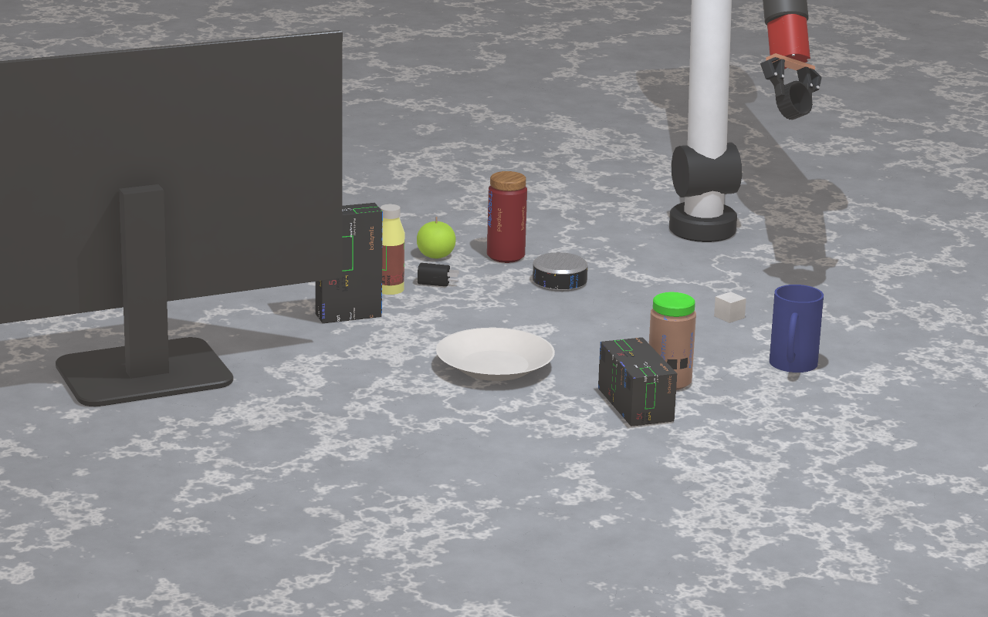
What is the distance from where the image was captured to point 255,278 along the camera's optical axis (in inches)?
128.53

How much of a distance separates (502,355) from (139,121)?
24.56 inches

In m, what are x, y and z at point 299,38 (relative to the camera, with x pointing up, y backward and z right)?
(0.367, -3.161, -0.265)

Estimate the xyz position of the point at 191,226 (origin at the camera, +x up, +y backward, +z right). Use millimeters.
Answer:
(113, -3196, -416)

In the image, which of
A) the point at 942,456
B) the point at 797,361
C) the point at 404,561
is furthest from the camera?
the point at 797,361

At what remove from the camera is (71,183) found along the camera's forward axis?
3102mm

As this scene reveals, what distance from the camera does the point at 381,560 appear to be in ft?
9.086

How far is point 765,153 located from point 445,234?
0.817m

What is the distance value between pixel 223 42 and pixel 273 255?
323mm

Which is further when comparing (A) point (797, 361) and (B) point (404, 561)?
(A) point (797, 361)

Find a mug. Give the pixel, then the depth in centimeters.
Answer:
(796, 328), 329.1 centimeters

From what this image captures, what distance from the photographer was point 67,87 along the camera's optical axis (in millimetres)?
3052

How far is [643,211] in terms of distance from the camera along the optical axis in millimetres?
3925

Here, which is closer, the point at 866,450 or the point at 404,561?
the point at 404,561

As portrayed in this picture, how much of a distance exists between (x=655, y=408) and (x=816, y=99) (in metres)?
1.568

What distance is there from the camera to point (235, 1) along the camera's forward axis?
5.121 metres

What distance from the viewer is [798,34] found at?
3.432m

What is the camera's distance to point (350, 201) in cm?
393.4

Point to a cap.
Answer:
[795, 100]
